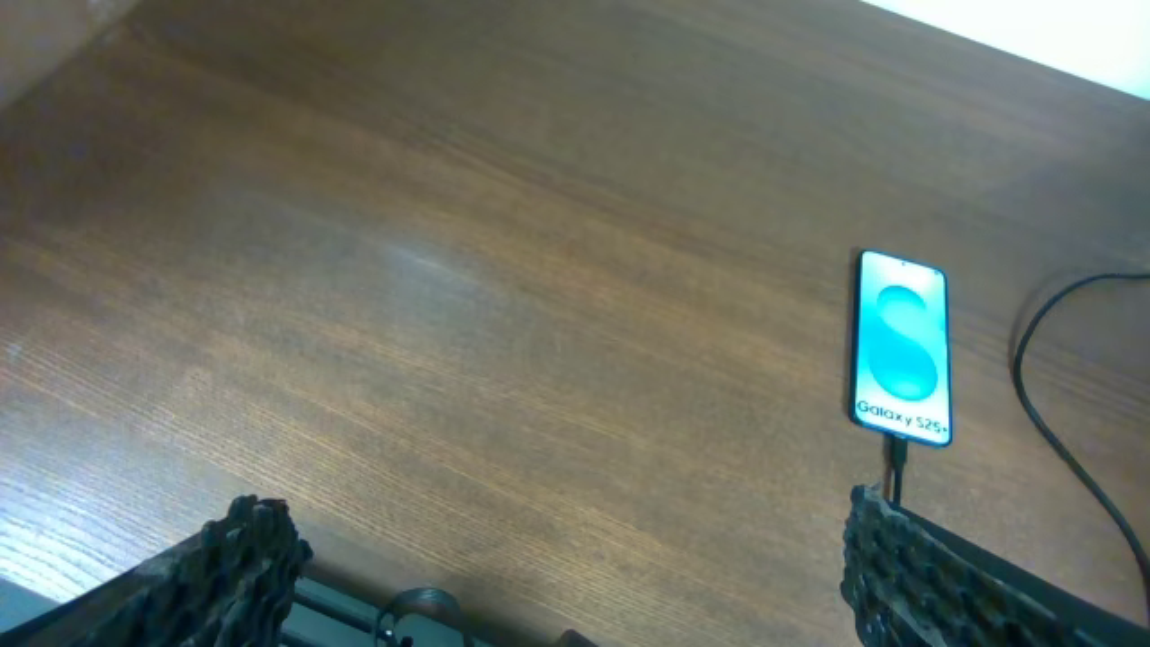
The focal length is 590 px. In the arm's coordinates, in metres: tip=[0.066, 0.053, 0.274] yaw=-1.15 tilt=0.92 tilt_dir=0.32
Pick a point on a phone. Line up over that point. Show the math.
Phone: at (901, 362)
Going straight down, the gripper lands at: (510, 588)
Gap right in the picture ≈ 0.292 m
Gap up in the picture ≈ 0.162 m
Picture right, in the arm's axes = (cos(yaw), sin(yaw)) = (cos(-1.15), sin(-1.15)) = (0.408, -0.913)
Picture up, in the arm's axes = (-sin(yaw), cos(yaw)) = (0.913, 0.408)
Move = gap right · picture right + gap up · picture up = 0.292 · (0.408, -0.913) + 0.162 · (0.913, 0.408) = (0.267, -0.201) m
New position = tip + move = (0.066, 0.053) + (0.267, -0.201) = (0.333, -0.148) m
Distance to move = √(0.267² + (-0.201)²) = 0.334 m
Lined up before the move (within 0.02 m)? 0.334 ≥ 0.02, so no
